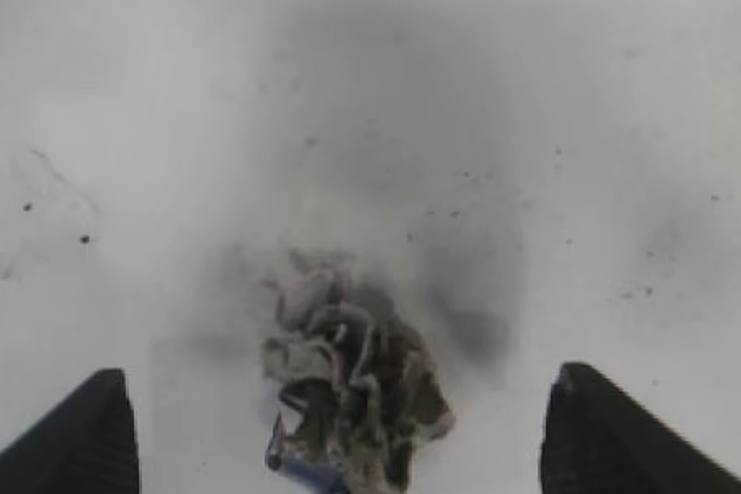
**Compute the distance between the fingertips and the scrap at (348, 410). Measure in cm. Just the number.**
0.4

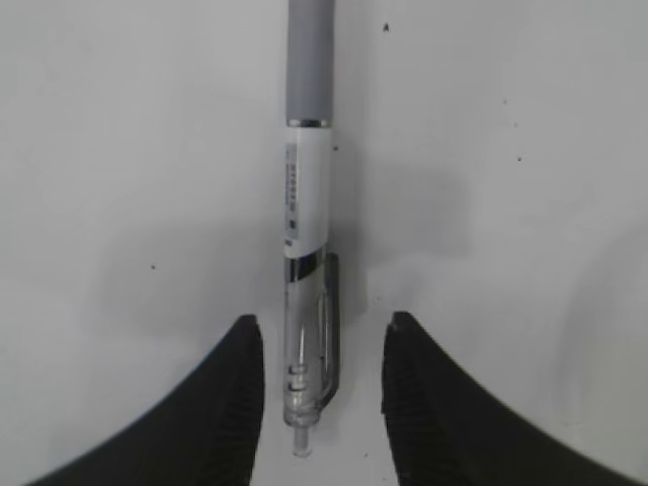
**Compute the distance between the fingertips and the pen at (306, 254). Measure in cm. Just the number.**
1.9

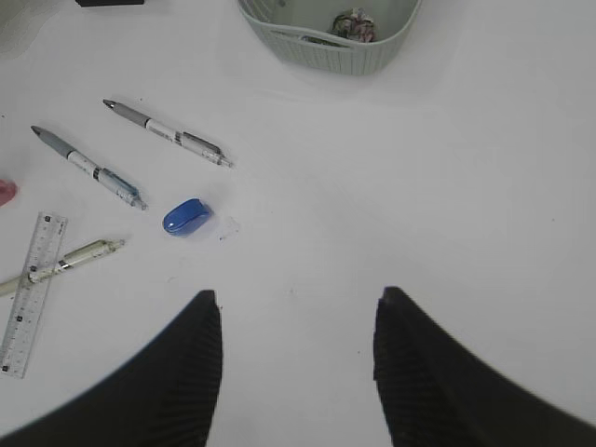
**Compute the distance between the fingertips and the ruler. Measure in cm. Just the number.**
42.6

